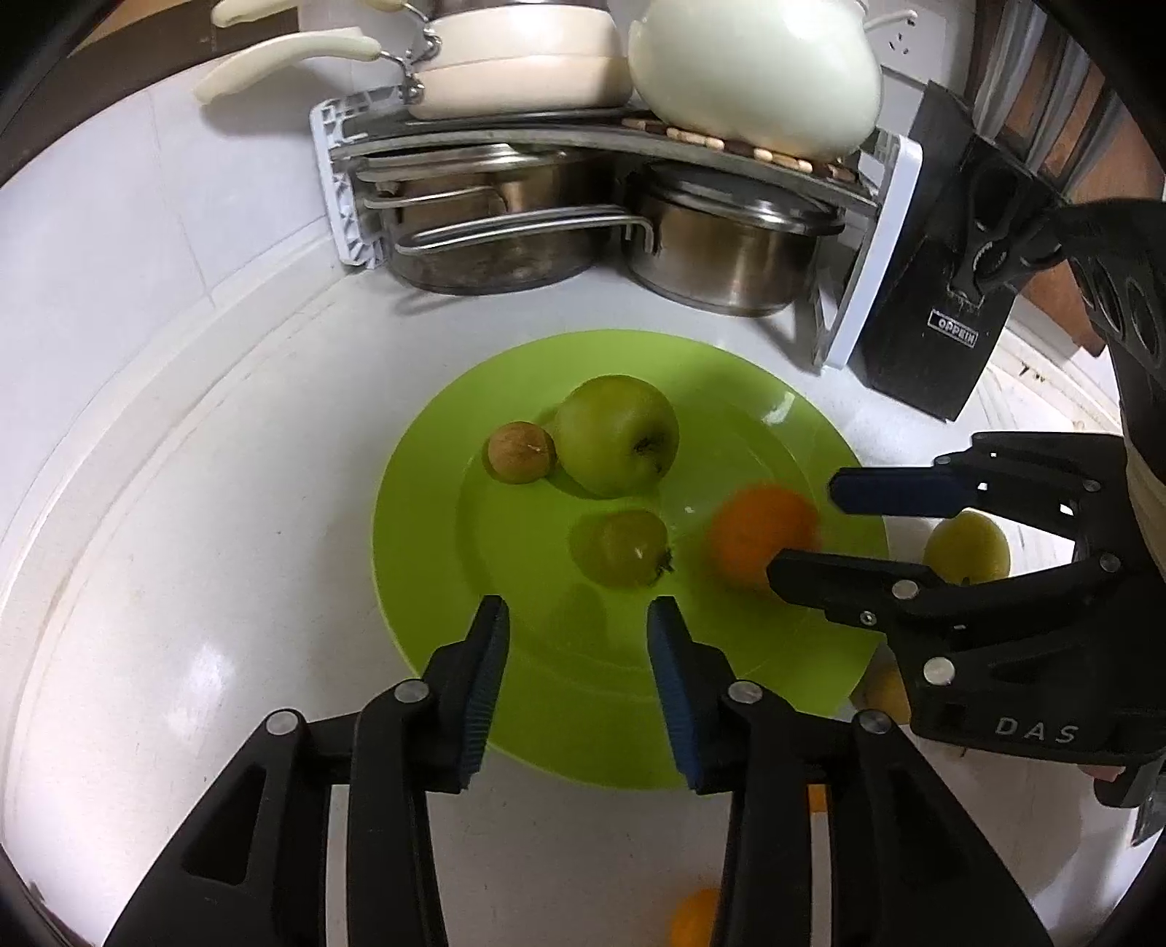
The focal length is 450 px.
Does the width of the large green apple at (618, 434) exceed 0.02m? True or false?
true

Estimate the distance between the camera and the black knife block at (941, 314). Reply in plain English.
Close to 0.199m.

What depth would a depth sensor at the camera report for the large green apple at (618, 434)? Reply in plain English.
It's roughly 0.161m from the lens.

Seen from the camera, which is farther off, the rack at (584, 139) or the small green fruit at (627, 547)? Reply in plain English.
I'd go with the rack.

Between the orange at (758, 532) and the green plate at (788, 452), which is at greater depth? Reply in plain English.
The green plate, it's more distant.

